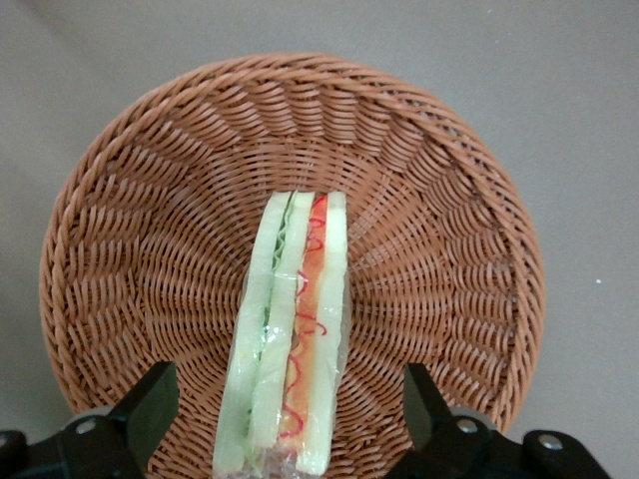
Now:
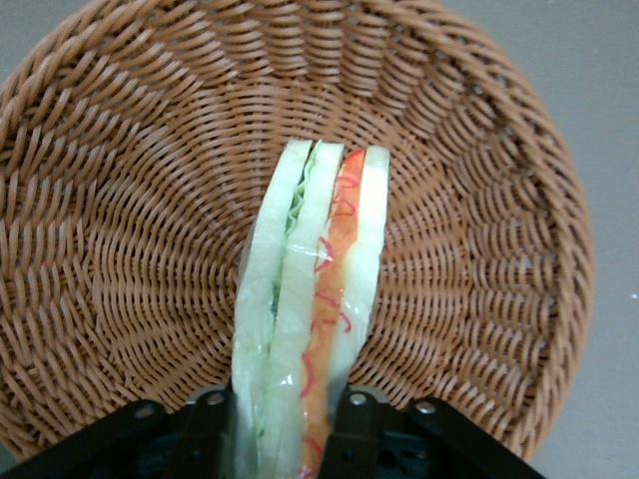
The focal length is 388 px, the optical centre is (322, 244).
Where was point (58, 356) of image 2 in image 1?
[127, 378]
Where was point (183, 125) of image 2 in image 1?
[202, 184]
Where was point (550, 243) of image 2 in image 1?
[506, 254]
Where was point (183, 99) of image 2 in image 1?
[199, 163]
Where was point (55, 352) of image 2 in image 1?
[124, 375]
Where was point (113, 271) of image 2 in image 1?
[160, 306]
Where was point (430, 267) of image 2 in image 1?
[416, 278]
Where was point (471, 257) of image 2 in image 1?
[451, 265]
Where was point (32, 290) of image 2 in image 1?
[102, 329]
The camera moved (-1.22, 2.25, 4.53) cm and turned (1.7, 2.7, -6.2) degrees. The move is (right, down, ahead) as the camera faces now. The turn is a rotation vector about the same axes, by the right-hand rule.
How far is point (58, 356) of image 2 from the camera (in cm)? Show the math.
Same point in image 1: (127, 378)
Lens distortion: small
Corrected for the turn = (127, 378) rotated by (-1.7, -2.7, 6.2) degrees = (87, 371)
Parallax in x = 87 − 58 = 29 px
Pixels from centre = 87 − 322 = -235 px
Depth = (focal length × move right − pixels from centre × move ahead) / parallax = (388 × (-1.22) − (-235) × 4.53) / 29 = (-473.36 − (-1064.55)) / 29 = 591.19 / 29 = 20.4 cm
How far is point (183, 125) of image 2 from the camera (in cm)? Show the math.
Same point in image 1: (202, 184)
Lens distortion: small
Corrected for the turn = (202, 184) rotated by (-1.7, -2.7, 6.2) degrees = (189, 181)
Parallax in y = 181 − 125 = 56 px
Pixels from centre = 181 − 244 = -63 px
Depth = (focal length × move down − pixels from centre × move ahead) / parallax = (388 × 2.25 − (-63) × 4.53) / 56 = (873 − (-285.39)) / 56 = 1158.39 / 56 = 20.7 cm
